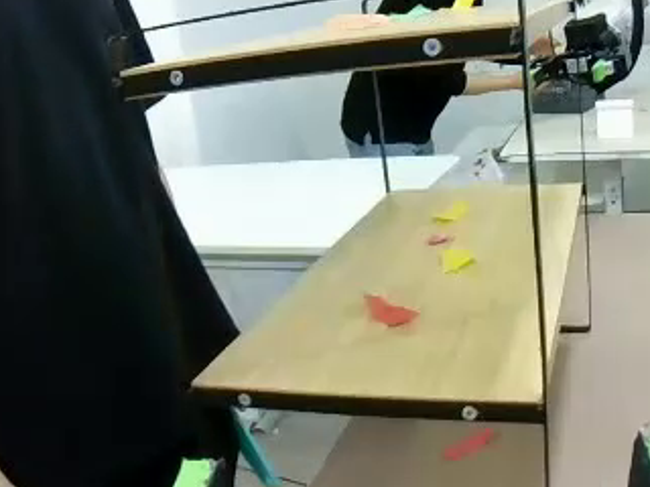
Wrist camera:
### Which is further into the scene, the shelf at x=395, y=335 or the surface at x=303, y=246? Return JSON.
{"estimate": "surface at x=303, y=246"}

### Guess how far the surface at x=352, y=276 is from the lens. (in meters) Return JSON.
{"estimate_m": 0.538}

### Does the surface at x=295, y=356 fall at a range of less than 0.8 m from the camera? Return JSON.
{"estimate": true}

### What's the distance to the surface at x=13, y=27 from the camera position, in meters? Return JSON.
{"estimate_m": 0.577}

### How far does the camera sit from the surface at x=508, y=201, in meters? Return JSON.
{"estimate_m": 0.662}

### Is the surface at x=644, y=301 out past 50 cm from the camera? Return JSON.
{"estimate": true}

